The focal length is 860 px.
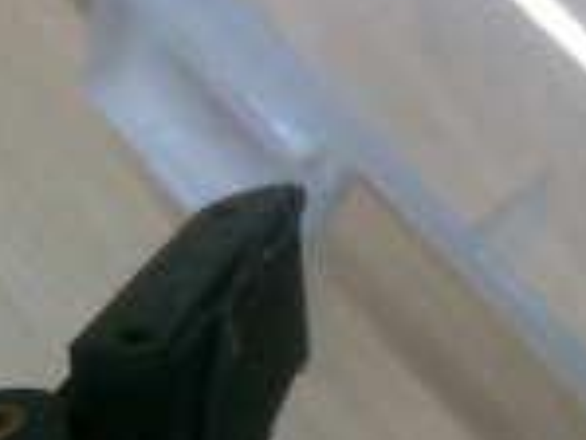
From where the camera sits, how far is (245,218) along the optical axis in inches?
3.72

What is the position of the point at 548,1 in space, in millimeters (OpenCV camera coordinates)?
(74, -64, 239)

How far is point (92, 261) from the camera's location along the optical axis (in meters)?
0.266

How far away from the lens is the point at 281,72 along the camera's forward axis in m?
0.153

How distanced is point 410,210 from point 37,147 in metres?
0.112

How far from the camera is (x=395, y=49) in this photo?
250 mm

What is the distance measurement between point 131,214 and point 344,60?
0.076 metres

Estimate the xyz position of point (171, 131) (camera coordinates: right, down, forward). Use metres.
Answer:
(-0.026, -0.020, 0.204)

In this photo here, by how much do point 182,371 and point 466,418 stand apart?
176 millimetres

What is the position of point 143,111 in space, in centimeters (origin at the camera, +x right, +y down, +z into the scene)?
(-3.3, -2.5, 20.8)

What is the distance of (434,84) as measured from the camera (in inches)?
9.66

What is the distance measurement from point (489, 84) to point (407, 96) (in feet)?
0.080

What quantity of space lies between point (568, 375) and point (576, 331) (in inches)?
0.47

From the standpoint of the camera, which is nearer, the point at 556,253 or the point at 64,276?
the point at 556,253

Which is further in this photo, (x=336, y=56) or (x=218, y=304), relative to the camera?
(x=336, y=56)

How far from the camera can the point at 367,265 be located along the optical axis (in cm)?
24.5

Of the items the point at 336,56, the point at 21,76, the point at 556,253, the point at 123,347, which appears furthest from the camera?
the point at 21,76

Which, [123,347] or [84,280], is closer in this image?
[123,347]

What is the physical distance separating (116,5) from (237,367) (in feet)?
0.428

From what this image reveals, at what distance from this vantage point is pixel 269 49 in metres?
0.154

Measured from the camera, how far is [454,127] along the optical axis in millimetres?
243

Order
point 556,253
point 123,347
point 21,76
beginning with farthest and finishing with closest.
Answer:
point 21,76
point 556,253
point 123,347

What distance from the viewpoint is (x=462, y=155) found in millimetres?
241
